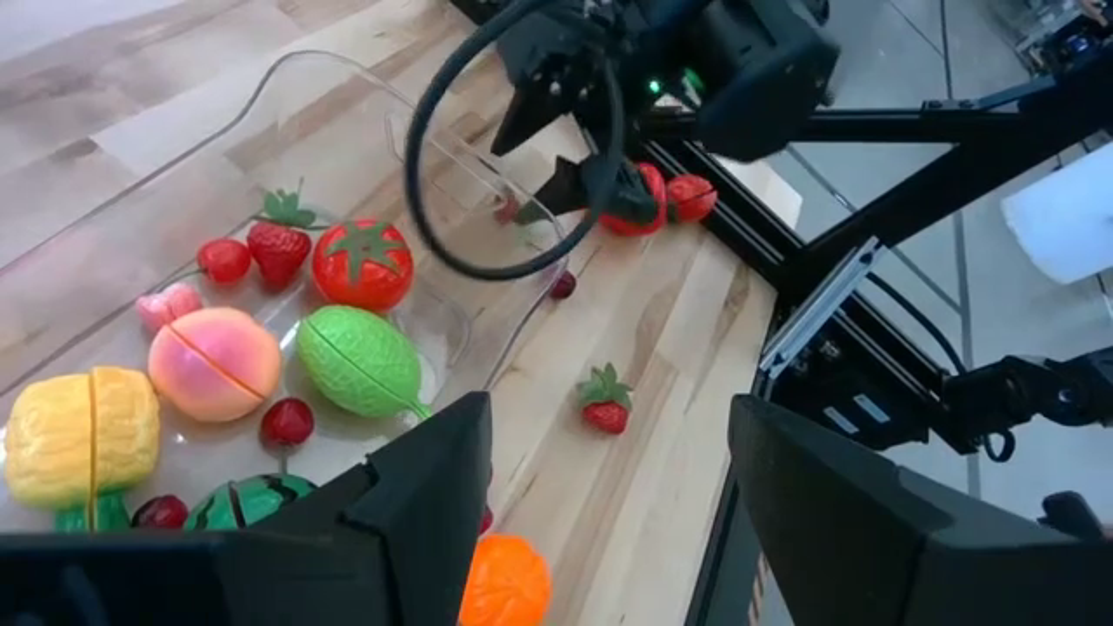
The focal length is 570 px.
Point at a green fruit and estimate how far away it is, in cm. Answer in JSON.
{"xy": [362, 360], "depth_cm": 28.0}
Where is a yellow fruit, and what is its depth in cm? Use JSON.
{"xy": [73, 435], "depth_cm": 21.1}
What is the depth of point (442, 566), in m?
0.076
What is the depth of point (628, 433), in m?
0.401
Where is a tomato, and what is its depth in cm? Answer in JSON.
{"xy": [362, 263], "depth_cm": 30.0}
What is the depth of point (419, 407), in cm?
31.2
